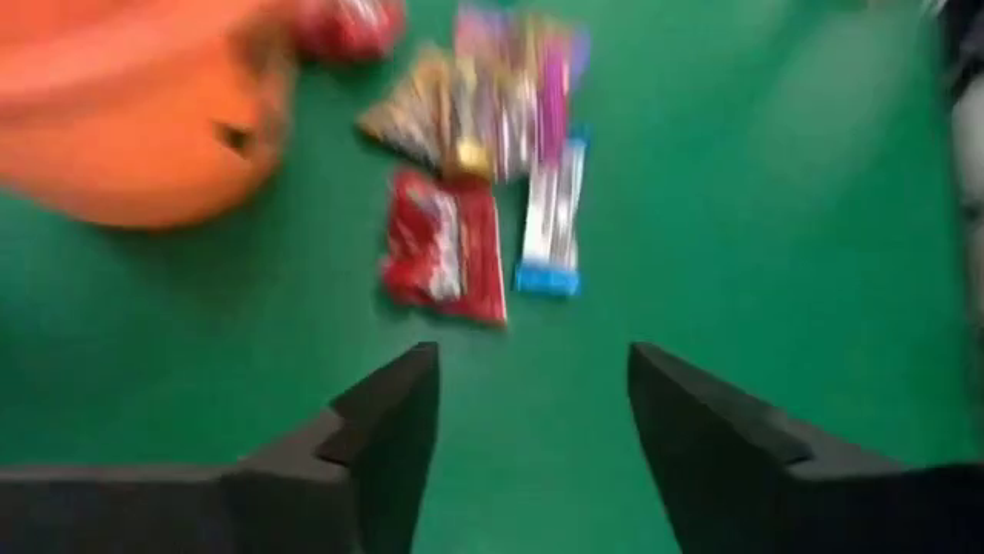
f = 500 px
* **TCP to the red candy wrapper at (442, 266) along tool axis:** 11.5 cm
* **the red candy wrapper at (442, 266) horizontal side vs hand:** left
